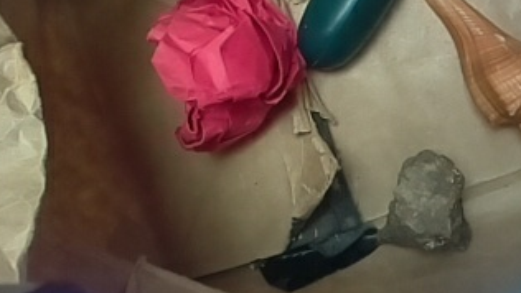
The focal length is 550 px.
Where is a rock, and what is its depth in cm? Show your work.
Position in the image: (426, 213)
Opposite edges: (422, 247), (438, 153)
Span in the image = sqrt((438 - 422)^2 + (247 - 153)^2) = 95 px
Physical span ≈ 3.3 cm
Depth = focal length * physical span / span in the image = 550 * 3.3 / 95 = 19.1 cm
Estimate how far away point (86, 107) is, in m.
0.227
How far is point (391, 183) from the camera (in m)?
0.214
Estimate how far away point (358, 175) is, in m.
0.216
